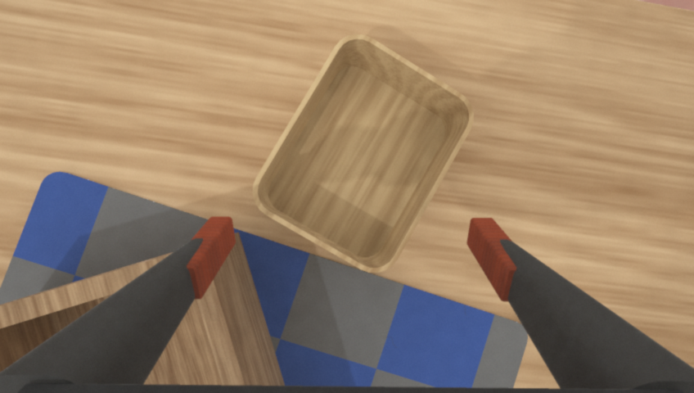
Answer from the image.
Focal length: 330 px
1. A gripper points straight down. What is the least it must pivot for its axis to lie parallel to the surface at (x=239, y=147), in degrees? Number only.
90
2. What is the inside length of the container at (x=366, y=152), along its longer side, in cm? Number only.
10
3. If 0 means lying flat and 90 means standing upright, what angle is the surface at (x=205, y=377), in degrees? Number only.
0
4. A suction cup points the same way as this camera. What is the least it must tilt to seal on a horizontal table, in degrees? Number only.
5
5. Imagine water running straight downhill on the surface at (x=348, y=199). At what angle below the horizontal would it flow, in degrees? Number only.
0
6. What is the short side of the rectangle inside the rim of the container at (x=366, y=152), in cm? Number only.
7
